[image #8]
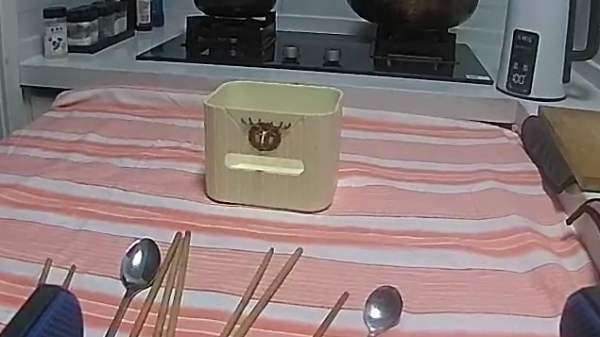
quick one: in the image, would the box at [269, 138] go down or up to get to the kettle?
Up.
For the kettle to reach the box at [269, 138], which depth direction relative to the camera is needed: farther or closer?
Closer.
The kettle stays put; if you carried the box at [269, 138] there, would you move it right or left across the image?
Right.
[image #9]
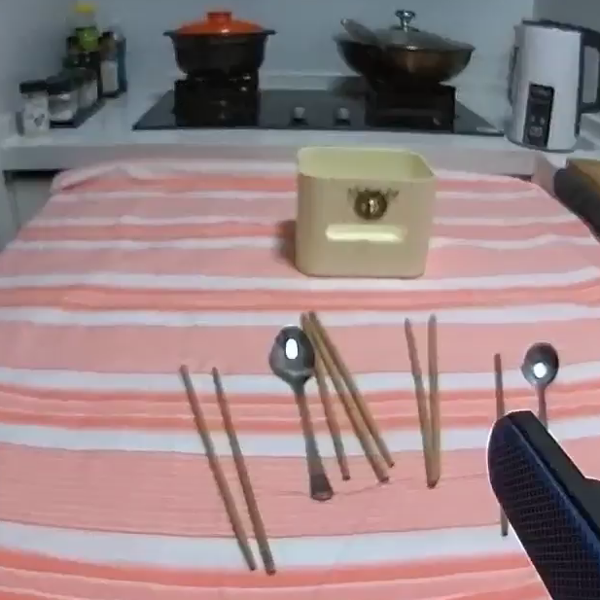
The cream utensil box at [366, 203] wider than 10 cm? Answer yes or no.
Yes.
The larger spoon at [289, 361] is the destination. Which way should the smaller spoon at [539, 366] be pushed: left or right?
Left.
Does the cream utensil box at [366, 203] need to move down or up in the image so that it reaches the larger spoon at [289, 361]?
Down.
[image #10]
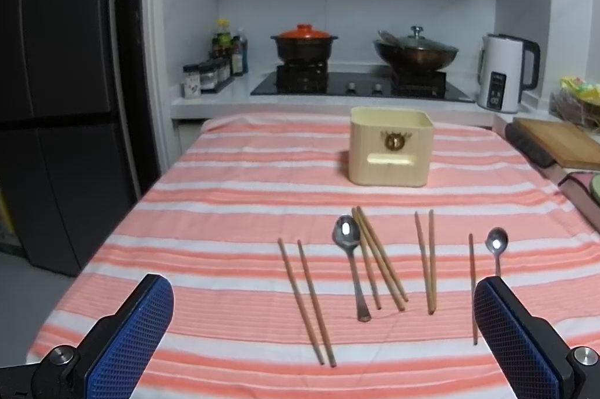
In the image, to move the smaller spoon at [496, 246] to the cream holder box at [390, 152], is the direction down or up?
Up.
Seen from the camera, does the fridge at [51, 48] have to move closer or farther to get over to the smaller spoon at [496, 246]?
Closer.
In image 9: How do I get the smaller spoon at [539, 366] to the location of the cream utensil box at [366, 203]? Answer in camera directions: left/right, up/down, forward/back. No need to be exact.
14 cm to the left, then 16 cm up, then 17 cm forward.
